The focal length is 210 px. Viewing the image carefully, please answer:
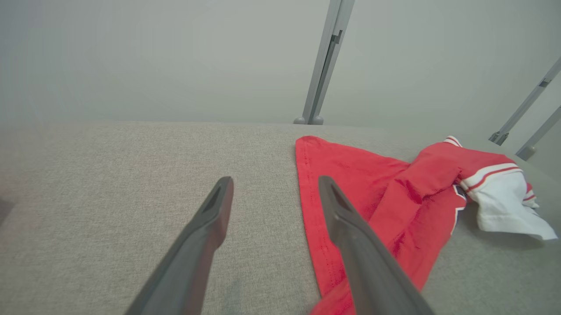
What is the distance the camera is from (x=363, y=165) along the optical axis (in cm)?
28.7

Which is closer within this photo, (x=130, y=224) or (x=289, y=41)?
(x=130, y=224)

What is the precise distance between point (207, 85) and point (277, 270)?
542 millimetres

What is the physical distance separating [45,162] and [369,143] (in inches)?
17.67

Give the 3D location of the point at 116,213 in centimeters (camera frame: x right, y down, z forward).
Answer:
(-14.8, 4.3, 19.1)

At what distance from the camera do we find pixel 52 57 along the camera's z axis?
44.8 cm

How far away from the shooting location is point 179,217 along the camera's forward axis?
0.651 ft

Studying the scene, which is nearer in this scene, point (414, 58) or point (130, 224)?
point (130, 224)

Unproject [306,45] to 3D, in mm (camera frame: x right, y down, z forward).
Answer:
(69, -329, 578)

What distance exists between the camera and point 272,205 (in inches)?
8.89

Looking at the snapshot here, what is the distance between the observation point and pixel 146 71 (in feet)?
1.701

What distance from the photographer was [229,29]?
51.0 cm

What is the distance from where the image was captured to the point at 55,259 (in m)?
0.153

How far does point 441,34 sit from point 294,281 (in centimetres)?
85.0

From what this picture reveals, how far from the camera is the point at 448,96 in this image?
80.7 centimetres

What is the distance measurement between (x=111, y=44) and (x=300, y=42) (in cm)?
45.0

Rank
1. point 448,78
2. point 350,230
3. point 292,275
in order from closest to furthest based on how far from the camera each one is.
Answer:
point 350,230 < point 292,275 < point 448,78

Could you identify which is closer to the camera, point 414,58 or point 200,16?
point 200,16

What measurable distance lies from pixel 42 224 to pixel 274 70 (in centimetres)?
56.2

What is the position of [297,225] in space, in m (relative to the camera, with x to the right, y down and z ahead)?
(0.017, 0.058, 0.211)

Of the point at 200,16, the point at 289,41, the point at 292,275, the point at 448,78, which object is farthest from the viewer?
the point at 448,78

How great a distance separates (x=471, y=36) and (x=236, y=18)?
752mm

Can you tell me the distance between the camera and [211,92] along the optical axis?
591 millimetres
